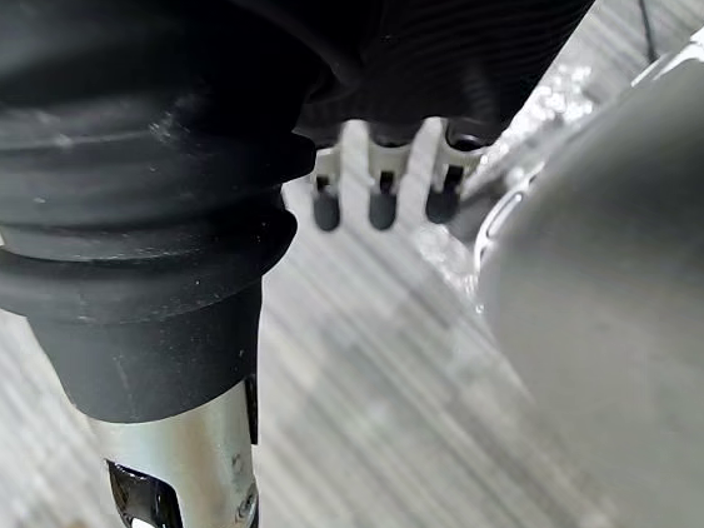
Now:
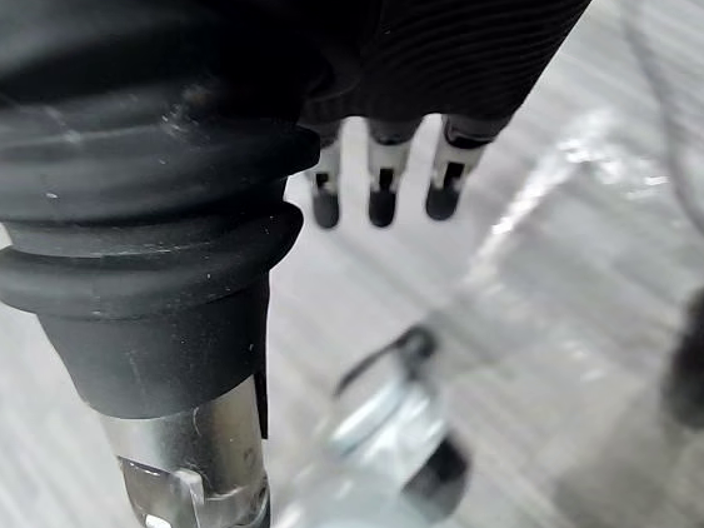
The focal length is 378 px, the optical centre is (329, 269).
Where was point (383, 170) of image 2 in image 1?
on the gripper
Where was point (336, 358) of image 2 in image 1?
[290, 312]
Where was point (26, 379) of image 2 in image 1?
hidden
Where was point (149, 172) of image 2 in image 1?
on the gripper
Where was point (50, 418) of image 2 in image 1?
hidden
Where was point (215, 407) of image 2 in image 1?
on the gripper
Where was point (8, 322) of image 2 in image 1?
out of view
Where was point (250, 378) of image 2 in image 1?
on the gripper
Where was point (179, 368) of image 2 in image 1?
on the gripper
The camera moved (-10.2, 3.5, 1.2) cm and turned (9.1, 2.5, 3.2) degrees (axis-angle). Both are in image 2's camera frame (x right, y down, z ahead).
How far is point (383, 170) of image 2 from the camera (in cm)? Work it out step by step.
Same point in image 1: it moves with the camera, so can't triangulate
Depth by eye ≈ 16.0 cm
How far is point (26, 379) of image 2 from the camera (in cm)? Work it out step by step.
Same point in image 1: hidden, so can't triangulate
Depth by eye ≈ 78.9 cm
